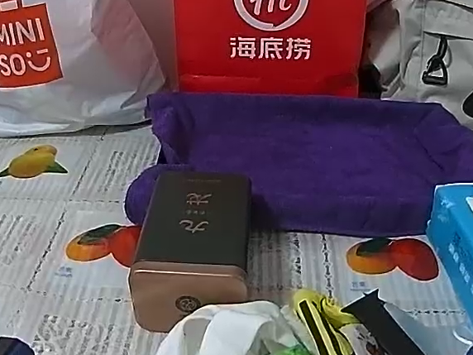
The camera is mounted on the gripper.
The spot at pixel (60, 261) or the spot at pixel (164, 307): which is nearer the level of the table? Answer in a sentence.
The spot at pixel (60, 261) is lower.

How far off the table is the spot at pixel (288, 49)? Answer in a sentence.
Its height is 91 millimetres.

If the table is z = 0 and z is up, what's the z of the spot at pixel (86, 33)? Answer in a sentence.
Its height is 138 millimetres.

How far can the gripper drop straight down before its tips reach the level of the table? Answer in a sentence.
The drop is 191 millimetres.

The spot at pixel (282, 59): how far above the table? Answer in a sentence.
It's 78 millimetres up.

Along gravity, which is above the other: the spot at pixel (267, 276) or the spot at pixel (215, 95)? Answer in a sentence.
The spot at pixel (215, 95) is higher.

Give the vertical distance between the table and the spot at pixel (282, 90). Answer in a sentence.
It's 38 millimetres up.

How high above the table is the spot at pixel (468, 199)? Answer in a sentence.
Its height is 60 millimetres.

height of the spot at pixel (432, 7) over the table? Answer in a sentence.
It's 154 millimetres up.

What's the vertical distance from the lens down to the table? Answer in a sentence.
The camera is at 296 millimetres.

